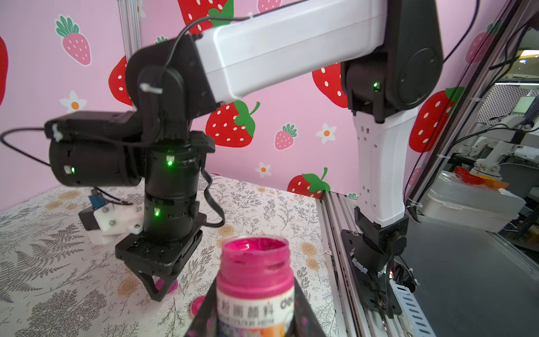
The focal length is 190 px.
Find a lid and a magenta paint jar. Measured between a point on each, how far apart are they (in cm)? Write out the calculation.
Lid: at (480, 197), depth ≈ 58.7 cm
Magenta paint jar: at (255, 276), depth ≈ 6.3 cm
Gap across the image ≈ 68.1 cm
Depth gap = 58.7 - 6.3 = 52.4 cm
Straight-line distance = sqrt(gap across the image^2 + depth gap^2) = sqrt(68.1^2 + 52.4^2) = 85.9 cm
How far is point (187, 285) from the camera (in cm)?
31.8
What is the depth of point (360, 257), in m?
0.398
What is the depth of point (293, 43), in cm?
17.0
